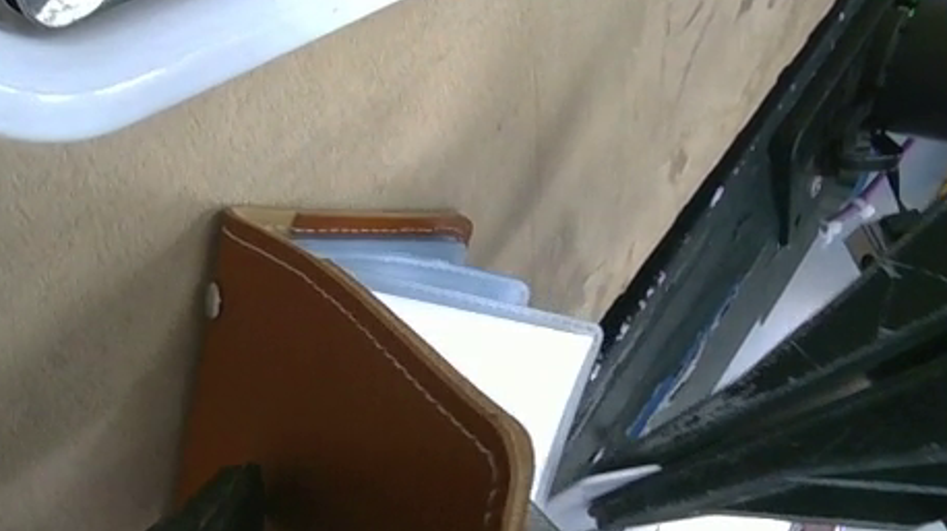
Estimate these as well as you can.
<question>what's the side-to-side gap from the fingers to the card holder located at (389, 455)</question>
<answer>right 0.5 centimeters</answer>
